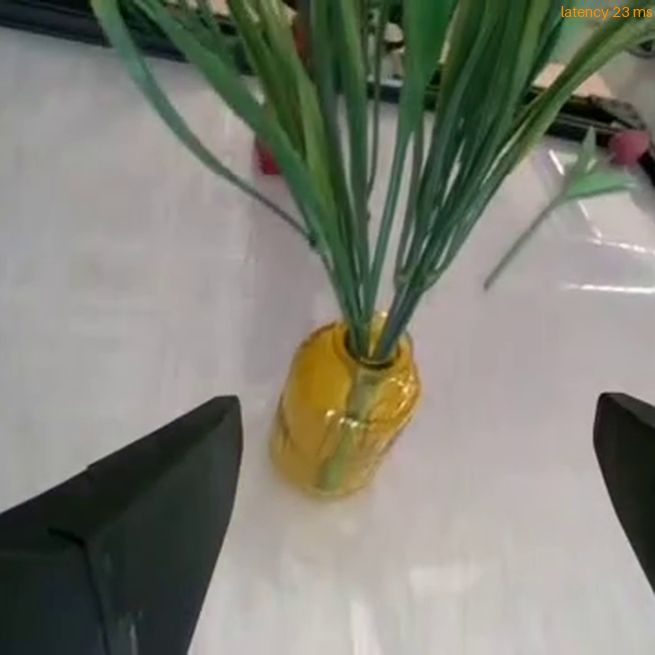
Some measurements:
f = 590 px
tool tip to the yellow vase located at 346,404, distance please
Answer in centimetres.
About 14.7 cm

